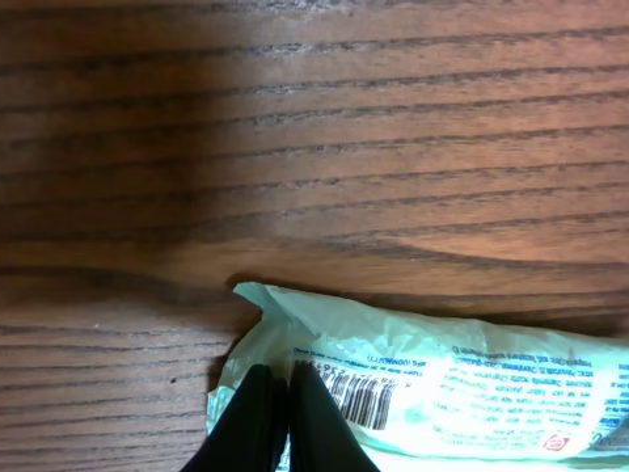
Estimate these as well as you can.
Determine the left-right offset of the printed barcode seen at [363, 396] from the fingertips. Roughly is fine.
Right 2 centimeters
